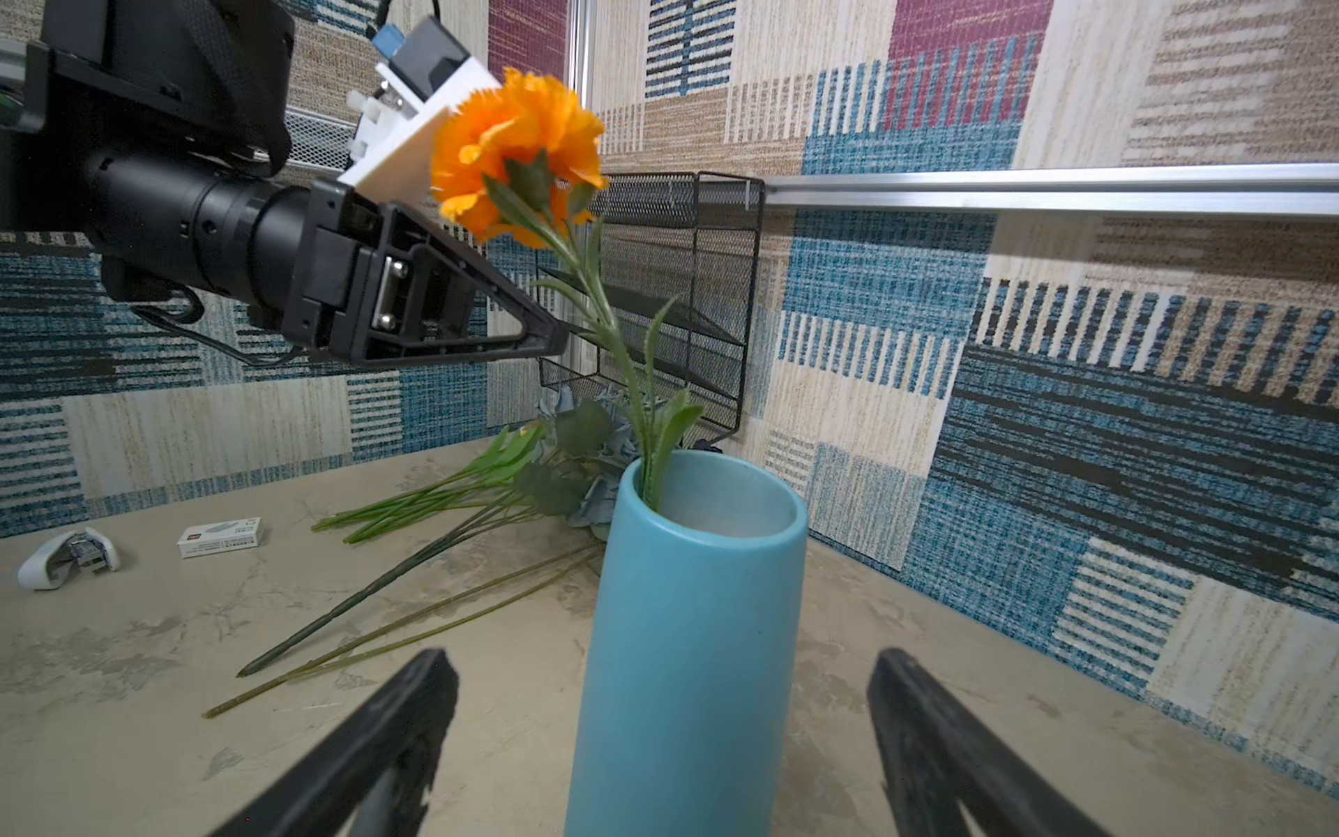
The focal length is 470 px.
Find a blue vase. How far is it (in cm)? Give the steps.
Location: (685, 699)
Endpoints: (592, 638), (793, 664)
Size in pixels = √((793 − 592)² + (664 − 638)²) = 203 px
Real size ≈ 7.5 cm
Depth = focal length × real size / size in pixels = 470 × 7.5 / 203 = 17.4 cm
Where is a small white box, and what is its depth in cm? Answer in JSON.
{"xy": [225, 536], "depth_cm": 45.1}
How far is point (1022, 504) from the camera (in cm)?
47.1
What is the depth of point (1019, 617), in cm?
48.2
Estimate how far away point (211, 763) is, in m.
0.279
